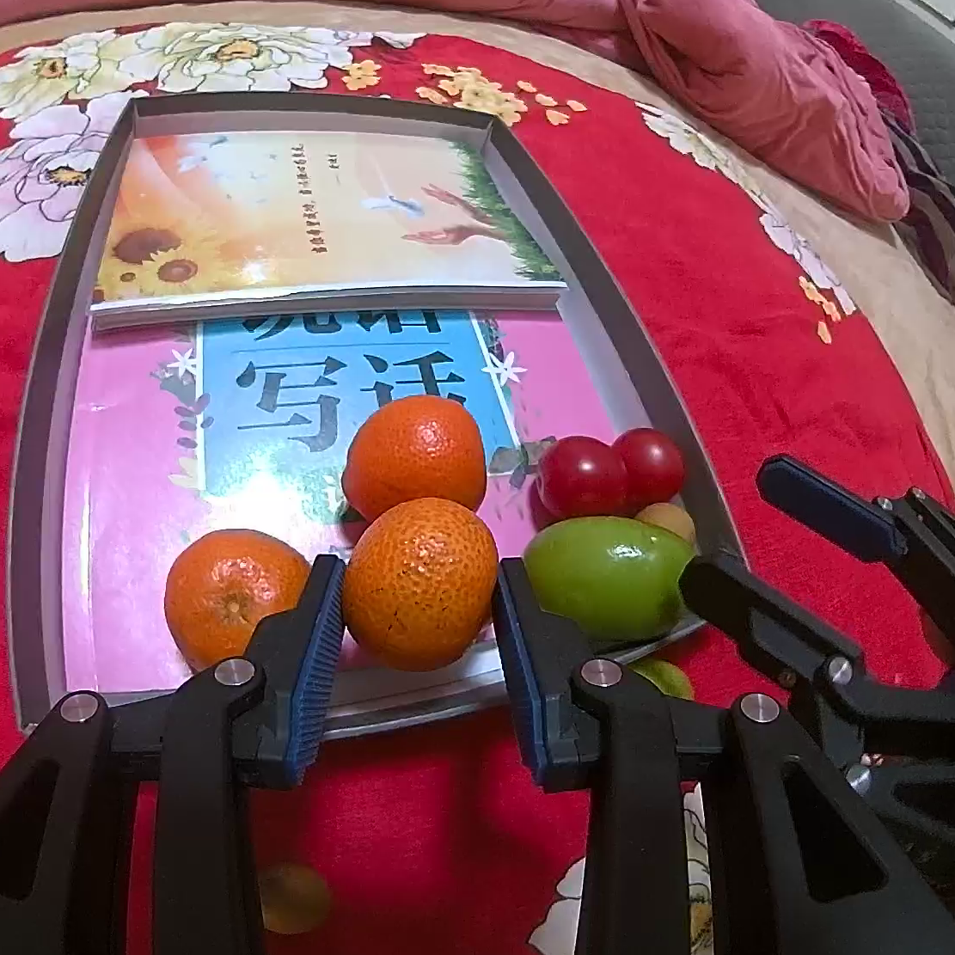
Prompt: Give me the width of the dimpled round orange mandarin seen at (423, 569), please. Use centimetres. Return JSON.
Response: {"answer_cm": 3.1}

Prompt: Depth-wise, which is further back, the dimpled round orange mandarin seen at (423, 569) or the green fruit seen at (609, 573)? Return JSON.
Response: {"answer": "green fruit"}

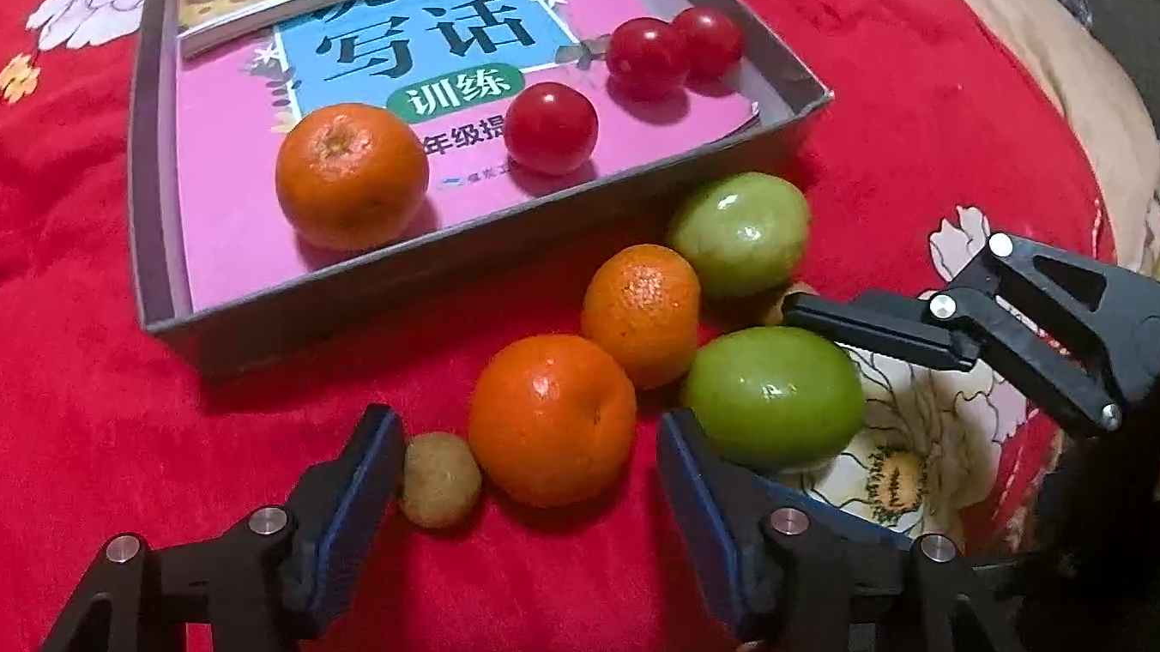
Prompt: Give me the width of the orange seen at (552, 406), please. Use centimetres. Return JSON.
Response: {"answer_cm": 3.9}

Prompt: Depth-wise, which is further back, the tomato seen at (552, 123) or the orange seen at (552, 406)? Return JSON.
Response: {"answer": "tomato"}

